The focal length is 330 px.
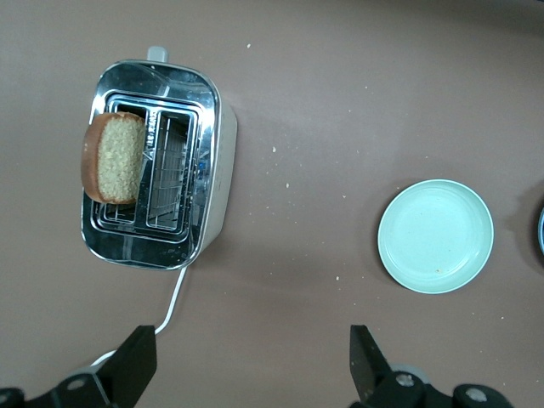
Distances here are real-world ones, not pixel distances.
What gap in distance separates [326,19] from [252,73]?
0.503 ft

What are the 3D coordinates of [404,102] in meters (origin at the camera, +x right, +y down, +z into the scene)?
(0.221, -0.180, 0.560)

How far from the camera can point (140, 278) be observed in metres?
0.593

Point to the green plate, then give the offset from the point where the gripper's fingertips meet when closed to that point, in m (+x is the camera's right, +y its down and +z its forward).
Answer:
[436,235], offset (0.294, -0.013, 0.410)

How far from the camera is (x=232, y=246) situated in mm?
587

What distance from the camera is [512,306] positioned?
0.594 metres

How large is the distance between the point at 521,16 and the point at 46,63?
804mm

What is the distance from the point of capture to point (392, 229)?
1.876 feet

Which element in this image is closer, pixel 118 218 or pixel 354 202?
pixel 118 218

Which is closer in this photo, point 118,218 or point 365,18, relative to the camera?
point 118,218

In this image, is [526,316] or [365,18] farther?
[526,316]

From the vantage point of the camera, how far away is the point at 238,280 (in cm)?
59.3

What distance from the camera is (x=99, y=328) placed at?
60.3 centimetres

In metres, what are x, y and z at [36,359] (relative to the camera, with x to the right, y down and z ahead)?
(-0.444, 0.285, 0.610)

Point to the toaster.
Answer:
(212, 179)

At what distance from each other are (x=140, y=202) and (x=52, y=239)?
1.031 ft

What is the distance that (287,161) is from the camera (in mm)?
571

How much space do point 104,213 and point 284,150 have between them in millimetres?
301

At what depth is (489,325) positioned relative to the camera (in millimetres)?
598
